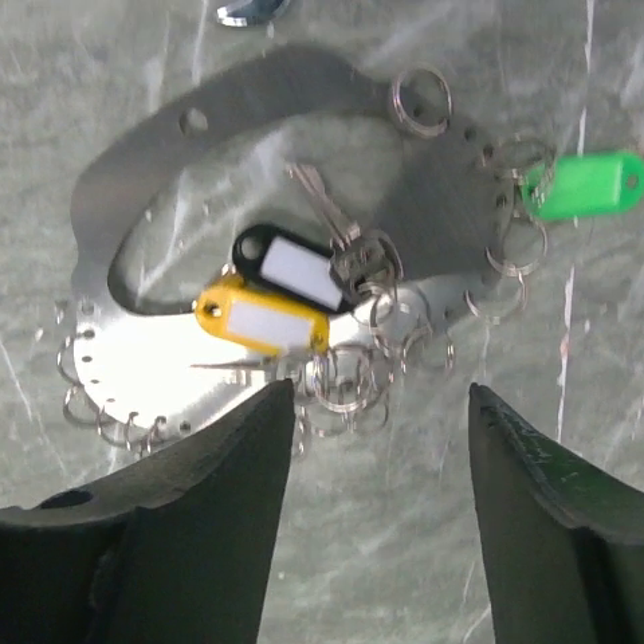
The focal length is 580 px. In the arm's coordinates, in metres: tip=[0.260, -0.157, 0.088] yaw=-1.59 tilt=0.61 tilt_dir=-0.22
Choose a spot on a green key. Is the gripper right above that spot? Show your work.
Green key: at (592, 184)
Where the gripper would land: (361, 315)
Gap right in the image ≈ 0.084 m
Gap up in the image ≈ 0.049 m
Image right, in the arm's axes = (cos(yaw), sin(yaw)) = (cos(-1.59), sin(-1.59)) = (-0.019, -1.000)
Image up, in the arm's axes = (-sin(yaw), cos(yaw)) = (1.000, -0.019)
Move = gap right × image right + gap up × image up = 0.084 × (-0.019, -1.000) + 0.049 × (1.000, -0.019) = (0.047, -0.085) m
Goal = tip + move = (0.260, -0.157) + (0.047, -0.085) = (0.307, -0.242) m
Length of the move = √(0.047² + (-0.085)²) = 0.097 m
Lined up (within 0.02 m)? 0.097 ≥ 0.02, so no
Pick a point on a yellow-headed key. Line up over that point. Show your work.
Yellow-headed key: at (244, 315)
Where the gripper would land: (361, 315)
Gap right in the image ≈ -0.042 m
Gap up in the image ≈ 0.002 m
Image right, in the arm's axes = (cos(yaw), sin(yaw)) = (cos(-1.59), sin(-1.59)) = (-0.019, -1.000)
Image up, in the arm's axes = (-sin(yaw), cos(yaw)) = (1.000, -0.019)
Move = gap right × image right + gap up × image up = -0.042 × (-0.019, -1.000) + 0.002 × (1.000, -0.019) = (0.003, 0.042) m
Goal = tip + move = (0.260, -0.157) + (0.003, 0.042) = (0.263, -0.115) m
Length of the move = √(0.003² + 0.042²) = 0.042 m
Lined up before the move (within 0.02 m)? 0.042 ≥ 0.02, so no
